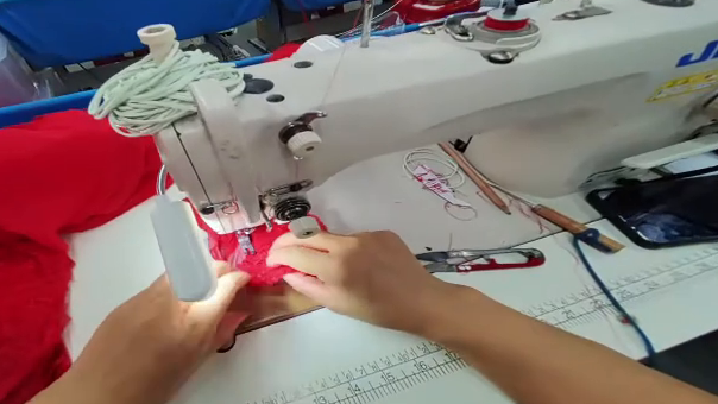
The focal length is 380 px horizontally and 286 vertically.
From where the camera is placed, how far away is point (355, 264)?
25.6 centimetres

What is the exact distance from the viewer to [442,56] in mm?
208

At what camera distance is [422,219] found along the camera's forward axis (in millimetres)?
399

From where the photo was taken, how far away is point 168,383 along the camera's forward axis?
0.208 m

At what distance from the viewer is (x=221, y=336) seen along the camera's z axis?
26.4 cm

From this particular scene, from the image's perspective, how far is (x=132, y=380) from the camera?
0.192m

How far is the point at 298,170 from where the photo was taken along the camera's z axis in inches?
8.25

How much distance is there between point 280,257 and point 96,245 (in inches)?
7.76

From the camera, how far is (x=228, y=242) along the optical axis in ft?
1.093

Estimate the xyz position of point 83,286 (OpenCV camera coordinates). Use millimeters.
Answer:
(-248, 106, 303)

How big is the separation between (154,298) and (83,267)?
0.531ft

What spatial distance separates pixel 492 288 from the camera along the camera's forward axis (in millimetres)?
354

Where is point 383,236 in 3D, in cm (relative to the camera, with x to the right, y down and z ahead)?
(1.5, 3.4, 29.9)

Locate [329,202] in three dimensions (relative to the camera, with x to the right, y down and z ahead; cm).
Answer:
(-3.3, 0.1, 40.6)

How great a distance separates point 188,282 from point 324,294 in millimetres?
108
